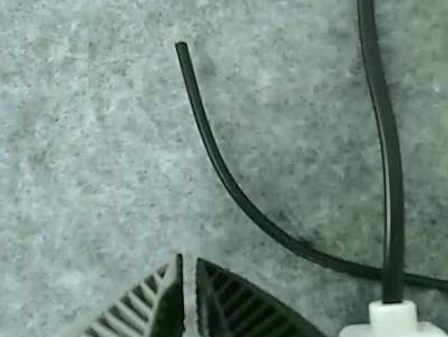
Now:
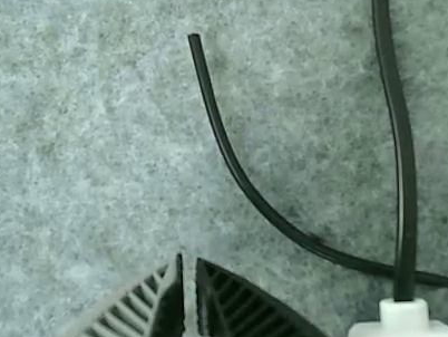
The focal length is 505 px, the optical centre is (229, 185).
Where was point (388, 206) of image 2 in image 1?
[377, 210]
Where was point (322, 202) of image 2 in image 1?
[311, 206]
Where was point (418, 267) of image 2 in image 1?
[407, 269]
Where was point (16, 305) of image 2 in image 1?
[10, 312]
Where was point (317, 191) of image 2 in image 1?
[306, 195]
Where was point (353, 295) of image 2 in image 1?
[343, 297]
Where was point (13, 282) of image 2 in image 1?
[7, 290]
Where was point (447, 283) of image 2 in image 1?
[436, 285]
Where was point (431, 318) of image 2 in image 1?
[420, 320]
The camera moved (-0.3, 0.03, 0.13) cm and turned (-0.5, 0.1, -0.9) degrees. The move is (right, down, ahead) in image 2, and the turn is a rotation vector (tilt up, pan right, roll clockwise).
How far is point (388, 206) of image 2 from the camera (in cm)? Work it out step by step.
In image 1: (377, 210)
Lens distortion: small
With the camera's turn undone = (377, 210) rotated by (0.5, -0.1, 0.9) degrees = (376, 208)
Parallax in x = 376 - 388 = -12 px
Pixels from centre = 376 - 229 = 147 px
Depth = (focal length · move right - pixels from centre · move ahead) / parallax = (505 · (-0.3) - 147 · 0.13) / (-12) = (-151.5 - 19.11) / (-12) = -170.61 / (-12) = 14.2 cm
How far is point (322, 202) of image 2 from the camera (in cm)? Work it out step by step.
In image 1: (311, 206)
Lens distortion: small
With the camera's turn undone = (311, 206) rotated by (0.5, -0.1, 0.9) degrees = (310, 203)
Parallax in x = 310 - 322 = -12 px
Pixels from centre = 310 - 229 = 81 px
Depth = (focal length · move right - pixels from centre · move ahead) / parallax = (505 · (-0.3) - 81 · 0.13) / (-12) = (-151.5 - 10.53) / (-12) = -162.03 / (-12) = 13.5 cm
